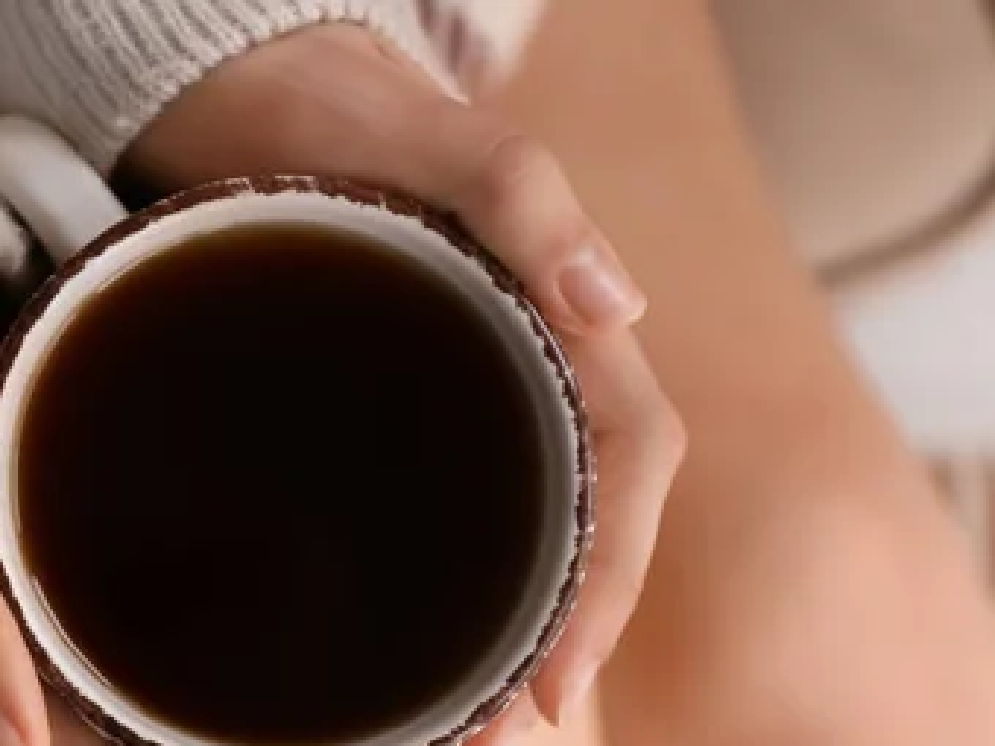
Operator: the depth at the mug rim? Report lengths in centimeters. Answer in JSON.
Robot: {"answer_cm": 44.4}
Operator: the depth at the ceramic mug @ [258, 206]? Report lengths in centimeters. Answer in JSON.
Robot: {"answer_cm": 44.3}
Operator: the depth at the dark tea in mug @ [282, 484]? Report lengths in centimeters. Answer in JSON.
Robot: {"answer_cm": 46.2}
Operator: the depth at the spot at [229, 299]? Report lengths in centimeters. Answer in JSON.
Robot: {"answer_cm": 45.5}
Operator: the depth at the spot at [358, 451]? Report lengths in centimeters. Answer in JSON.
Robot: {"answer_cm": 46.3}
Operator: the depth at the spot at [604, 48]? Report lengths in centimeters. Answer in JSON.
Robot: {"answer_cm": 58.4}
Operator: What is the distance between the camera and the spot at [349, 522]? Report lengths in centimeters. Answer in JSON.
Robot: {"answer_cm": 46.3}
